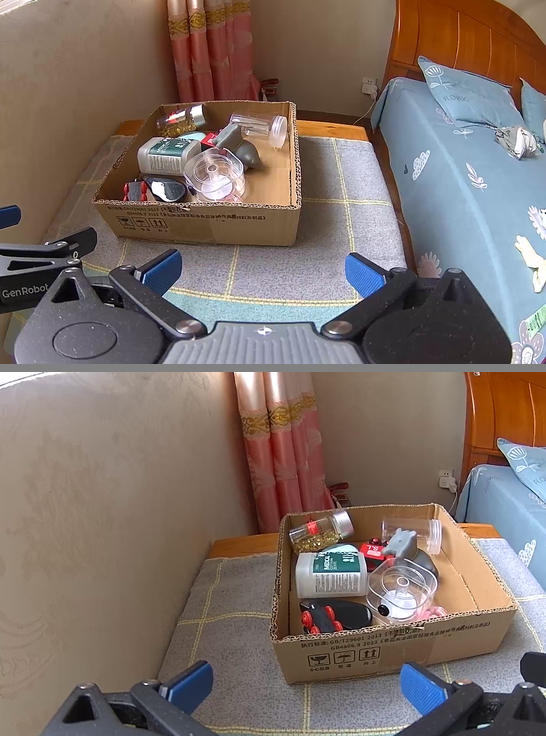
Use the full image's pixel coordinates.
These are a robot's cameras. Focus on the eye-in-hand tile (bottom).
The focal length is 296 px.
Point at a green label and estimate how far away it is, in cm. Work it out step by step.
Position in the image: (329, 573)
Endpoints: (313, 571), (360, 571)
Span in the image = 360 - 313 = 47 px
Actual span ≈ 5.4 cm
Depth = focal length · actual span / span in the image = 296 · 5.4 / 47 = 34.0 cm
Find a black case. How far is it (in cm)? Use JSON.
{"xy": [351, 613], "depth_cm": 33.3}
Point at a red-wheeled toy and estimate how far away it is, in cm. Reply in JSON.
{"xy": [321, 619], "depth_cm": 32.6}
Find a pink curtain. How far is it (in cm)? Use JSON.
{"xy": [278, 428], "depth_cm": 63.2}
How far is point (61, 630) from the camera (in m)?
0.18
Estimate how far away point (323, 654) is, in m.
0.27
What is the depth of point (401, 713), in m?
0.27
